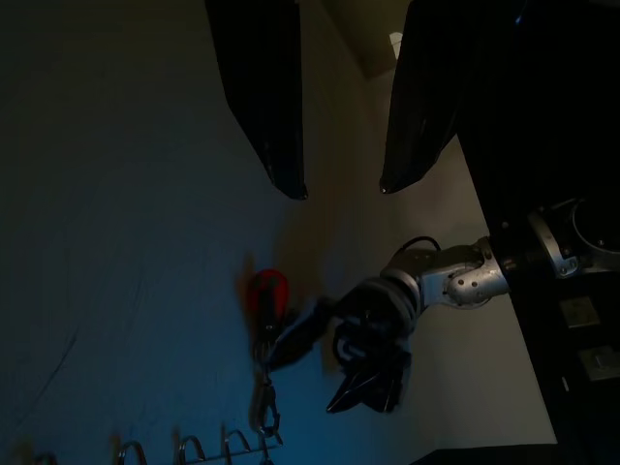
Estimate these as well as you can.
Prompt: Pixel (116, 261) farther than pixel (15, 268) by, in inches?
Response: 1.8 inches

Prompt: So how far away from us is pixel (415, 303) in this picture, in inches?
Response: 13.4 inches

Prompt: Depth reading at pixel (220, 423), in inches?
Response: 9.6 inches

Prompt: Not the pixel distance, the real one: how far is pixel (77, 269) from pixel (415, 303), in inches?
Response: 10.2 inches

